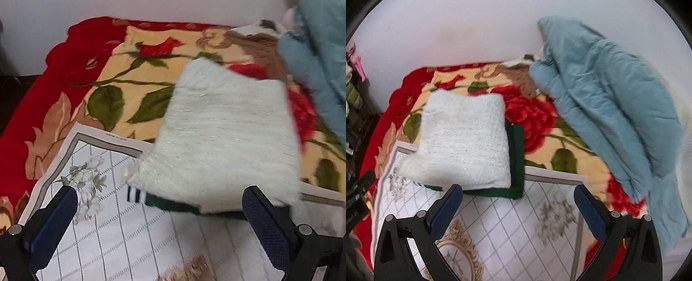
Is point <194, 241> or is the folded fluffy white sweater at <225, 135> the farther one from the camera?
point <194, 241>
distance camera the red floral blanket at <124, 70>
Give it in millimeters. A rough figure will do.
667 millimeters
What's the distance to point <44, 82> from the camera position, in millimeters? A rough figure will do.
627 millimeters
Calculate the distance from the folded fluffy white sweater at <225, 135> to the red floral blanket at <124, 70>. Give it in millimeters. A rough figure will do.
491 millimeters
